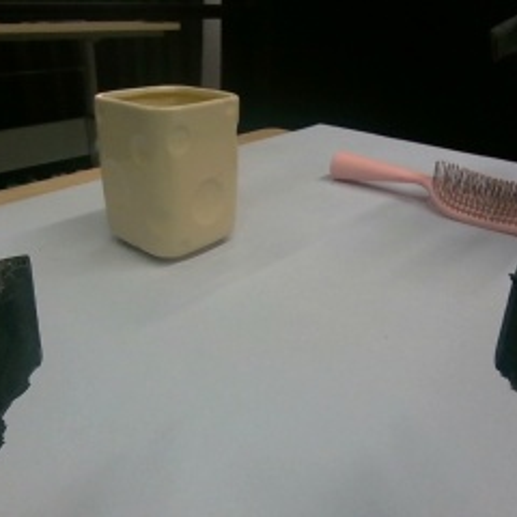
Input: Tell me the width of the cup in the real world. Answer in a sentence.
Output: The real width of the cup is roughly 0.099m.
Input: What is the depth value of the cup? Answer in a sentence.
Output: In camera coordinates, the cup has a depth of 0.305m.
